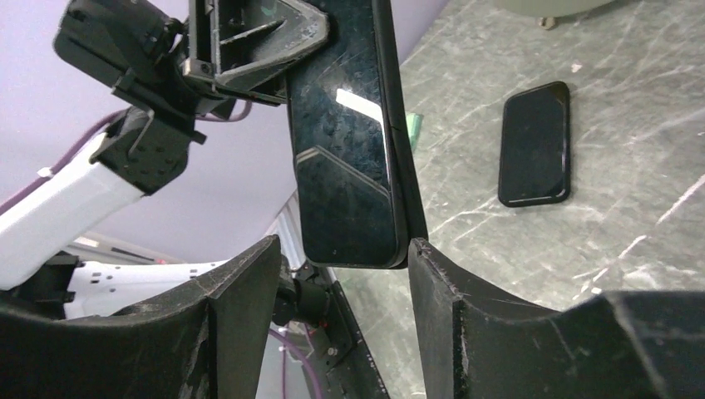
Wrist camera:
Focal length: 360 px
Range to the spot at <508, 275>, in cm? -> 38.7 centimetres
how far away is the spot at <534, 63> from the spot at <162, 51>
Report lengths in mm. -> 429 millimetres
